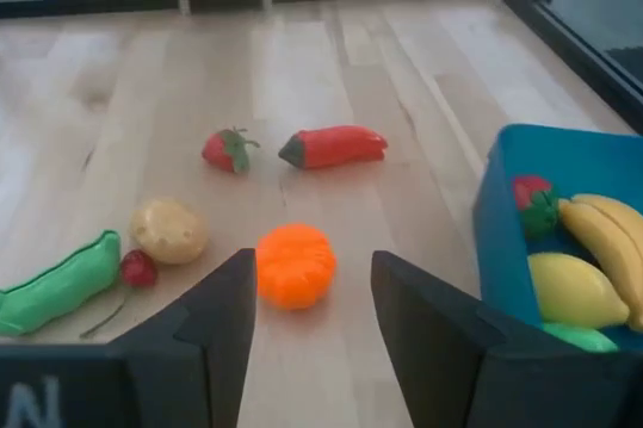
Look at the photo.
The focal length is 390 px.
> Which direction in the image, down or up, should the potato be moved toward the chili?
up
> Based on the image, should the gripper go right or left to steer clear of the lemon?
left
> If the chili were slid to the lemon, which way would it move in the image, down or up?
down
